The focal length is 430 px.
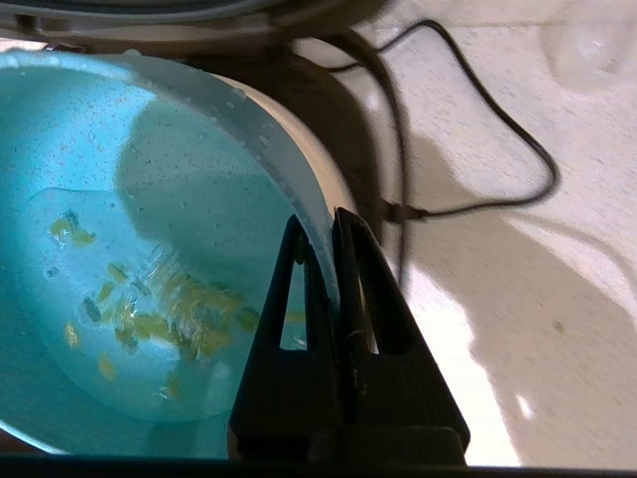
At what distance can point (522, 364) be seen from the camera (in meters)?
0.369

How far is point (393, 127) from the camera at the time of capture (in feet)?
1.335

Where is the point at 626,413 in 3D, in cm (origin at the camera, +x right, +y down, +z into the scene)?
(24.2, 13.8, 35.5)

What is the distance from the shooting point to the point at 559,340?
1.204 feet

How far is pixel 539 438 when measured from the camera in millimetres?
362

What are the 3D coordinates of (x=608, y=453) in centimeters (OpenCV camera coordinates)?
(22.9, 16.9, 35.5)

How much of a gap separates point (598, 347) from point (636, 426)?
6.4 centimetres

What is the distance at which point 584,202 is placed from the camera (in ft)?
1.235

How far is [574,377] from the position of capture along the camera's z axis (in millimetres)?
363

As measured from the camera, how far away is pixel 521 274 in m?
0.376

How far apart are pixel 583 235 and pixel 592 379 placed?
117 mm

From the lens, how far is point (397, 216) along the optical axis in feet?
1.308

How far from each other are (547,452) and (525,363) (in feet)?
0.235

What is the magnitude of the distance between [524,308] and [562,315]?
0.029 metres

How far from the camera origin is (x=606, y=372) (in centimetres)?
35.9

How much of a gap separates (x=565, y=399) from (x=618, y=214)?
0.521 feet

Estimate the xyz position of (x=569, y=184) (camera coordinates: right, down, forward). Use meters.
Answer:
(0.213, -0.046, 0.380)

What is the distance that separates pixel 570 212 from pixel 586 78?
12.1 centimetres
